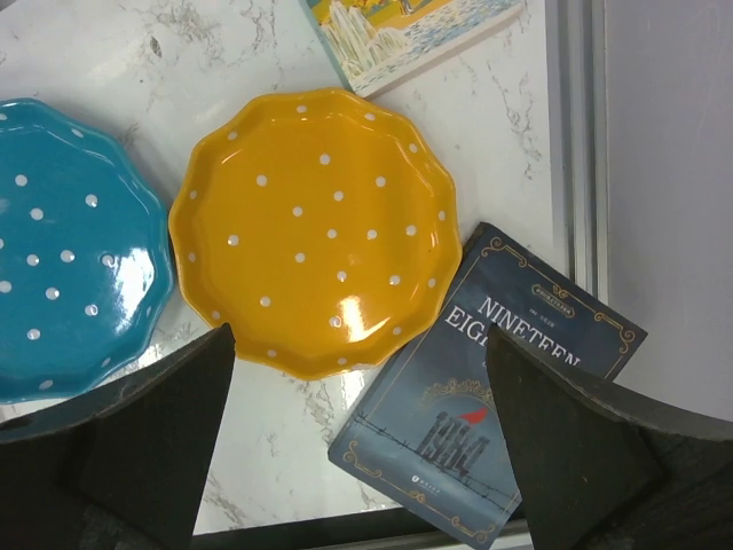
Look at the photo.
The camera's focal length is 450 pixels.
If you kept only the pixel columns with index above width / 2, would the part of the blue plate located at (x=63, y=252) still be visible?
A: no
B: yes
A
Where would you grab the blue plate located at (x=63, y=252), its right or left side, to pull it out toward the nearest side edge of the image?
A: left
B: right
A
